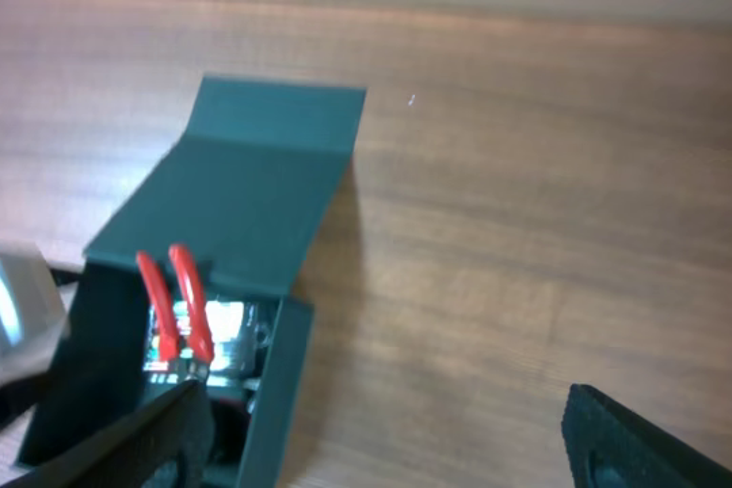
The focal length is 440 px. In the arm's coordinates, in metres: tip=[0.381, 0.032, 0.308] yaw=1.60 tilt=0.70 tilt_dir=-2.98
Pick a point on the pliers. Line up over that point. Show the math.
Pliers: pixel (193, 368)
Where the gripper would land: (426, 373)
Gap right in the picture ≈ -0.191 m
Gap up in the picture ≈ 0.003 m
Picture right, in the arm's axes = (cos(yaw), sin(yaw)) = (cos(1.60), sin(1.60)) = (-0.029, 1.000)
Picture up, in the arm's axes = (-sin(yaw), cos(yaw)) = (-1.000, -0.029)
Move = gap right × picture right + gap up × picture up = -0.191 × (-0.029, 1.000) + 0.003 × (-1.000, -0.029) = (0.003, -0.191) m
New position = tip + move = (0.381, 0.032) + (0.003, -0.191) = (0.384, -0.159) m
Distance to move = √(0.003² + (-0.191)²) = 0.191 m
Lined up already (within 0.02 m)? 0.191 ≥ 0.02, so no
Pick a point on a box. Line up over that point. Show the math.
Box: pixel (232, 198)
Where the gripper would land: (426, 373)
Gap right in the picture ≈ -0.185 m
Gap up in the picture ≈ 0.161 m
Picture right, in the arm's axes = (cos(yaw), sin(yaw)) = (cos(1.60), sin(1.60)) = (-0.029, 1.000)
Picture up, in the arm's axes = (-sin(yaw), cos(yaw)) = (-1.000, -0.029)
Move = gap right × picture right + gap up × picture up = -0.185 × (-0.029, 1.000) + 0.161 × (-1.000, -0.029) = (-0.156, -0.190) m
New position = tip + move = (0.381, 0.032) + (-0.156, -0.190) = (0.225, -0.158) m
Distance to move = √((-0.156)² + (-0.190)²) = 0.246 m
Lined up already (within 0.02 m)? 0.246 ≥ 0.02, so no
